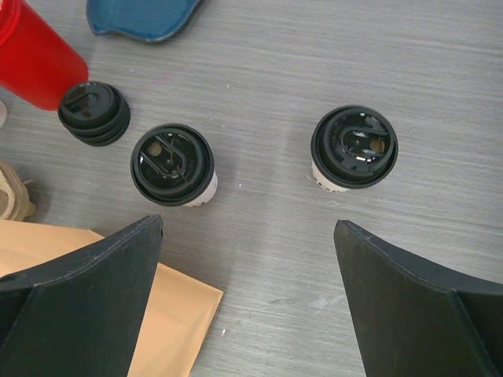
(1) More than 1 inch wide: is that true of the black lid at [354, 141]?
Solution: yes
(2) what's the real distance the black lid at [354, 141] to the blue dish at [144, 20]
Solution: 15.1 inches
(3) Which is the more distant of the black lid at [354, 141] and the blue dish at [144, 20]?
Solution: the blue dish
